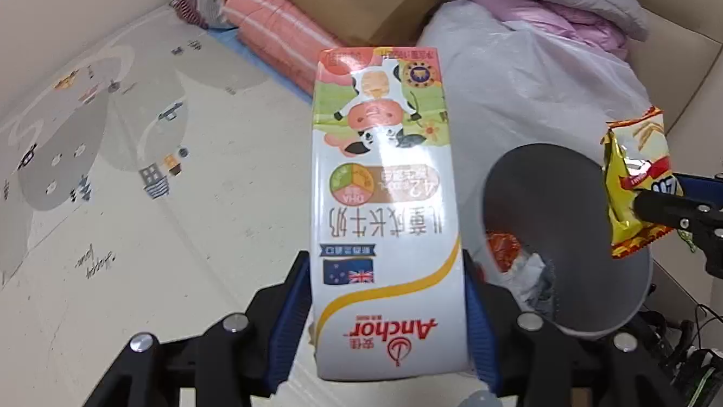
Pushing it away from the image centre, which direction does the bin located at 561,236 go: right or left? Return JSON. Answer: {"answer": "right"}
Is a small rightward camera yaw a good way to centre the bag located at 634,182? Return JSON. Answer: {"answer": "yes"}
